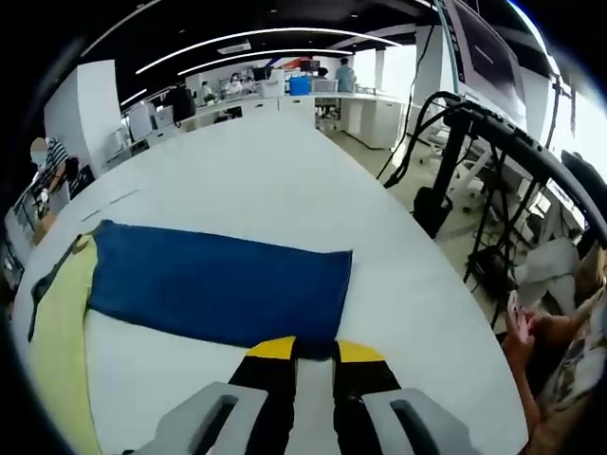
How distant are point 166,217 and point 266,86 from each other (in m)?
2.17

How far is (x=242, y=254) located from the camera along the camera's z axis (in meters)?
0.16

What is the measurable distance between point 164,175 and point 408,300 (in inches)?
20.56

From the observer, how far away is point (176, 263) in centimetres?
15.2

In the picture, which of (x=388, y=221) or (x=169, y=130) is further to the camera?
(x=169, y=130)

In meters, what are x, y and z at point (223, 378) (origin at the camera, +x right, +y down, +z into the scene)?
(-0.056, 0.085, 0.098)

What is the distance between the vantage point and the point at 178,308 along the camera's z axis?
125 millimetres

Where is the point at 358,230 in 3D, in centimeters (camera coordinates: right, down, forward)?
(4.3, -1.3, 18.1)

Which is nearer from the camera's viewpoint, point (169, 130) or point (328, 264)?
point (328, 264)

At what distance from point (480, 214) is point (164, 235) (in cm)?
228.0

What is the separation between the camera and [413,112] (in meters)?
2.14

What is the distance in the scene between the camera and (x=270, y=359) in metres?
0.08

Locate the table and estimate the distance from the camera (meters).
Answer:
(285, 180), 0.262 meters

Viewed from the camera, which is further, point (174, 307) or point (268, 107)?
point (268, 107)

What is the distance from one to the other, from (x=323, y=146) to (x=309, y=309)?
0.33 m

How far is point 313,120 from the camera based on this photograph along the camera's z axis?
6.484 ft

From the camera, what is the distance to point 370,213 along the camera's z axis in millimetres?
199

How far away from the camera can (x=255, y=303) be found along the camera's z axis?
5.21 inches
